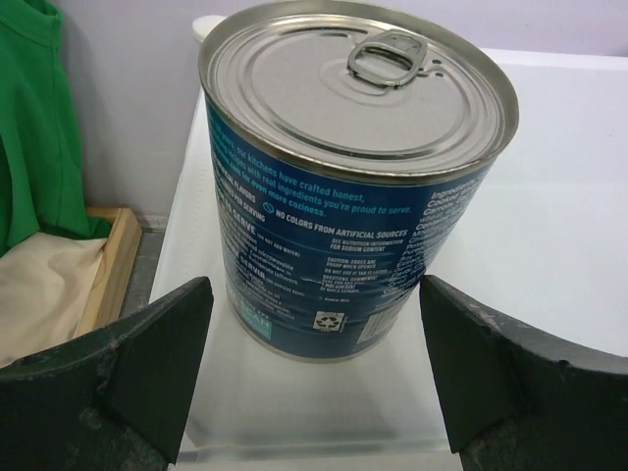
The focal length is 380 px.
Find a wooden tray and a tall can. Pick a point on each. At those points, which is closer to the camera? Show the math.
Wooden tray: at (108, 291), depth ≈ 45.8 cm
Tall can: at (360, 122), depth ≈ 9.1 cm
Depths: 9.1 < 45.8
Closer: tall can
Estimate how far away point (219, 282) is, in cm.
17.7
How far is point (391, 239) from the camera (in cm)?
9.7
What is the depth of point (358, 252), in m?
0.099
